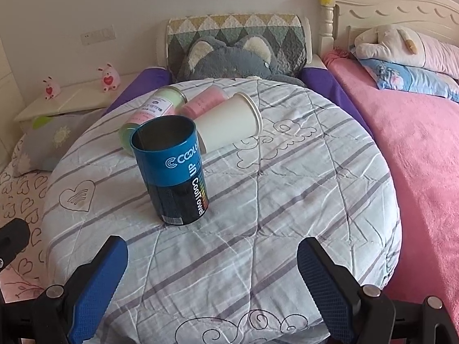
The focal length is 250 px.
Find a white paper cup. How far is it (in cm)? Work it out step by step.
Pixel: (235, 119)
Edge pixels: (220, 103), (234, 142)
Apparent span = sqrt((234 - 220)^2 + (142 - 103)^2) = 41 px
Physical span: about 6.2 cm
Distance from the camera = focal length * physical span / apparent span = 250 * 6.2 / 41 = 37.8 cm
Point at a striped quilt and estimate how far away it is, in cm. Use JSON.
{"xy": [207, 288], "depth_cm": 22.5}
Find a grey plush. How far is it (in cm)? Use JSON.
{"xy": [212, 58], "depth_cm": 100.4}
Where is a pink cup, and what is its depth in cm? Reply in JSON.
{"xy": [212, 96], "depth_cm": 40.4}
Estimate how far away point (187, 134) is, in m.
0.230
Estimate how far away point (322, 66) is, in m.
1.024
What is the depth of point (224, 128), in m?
0.357
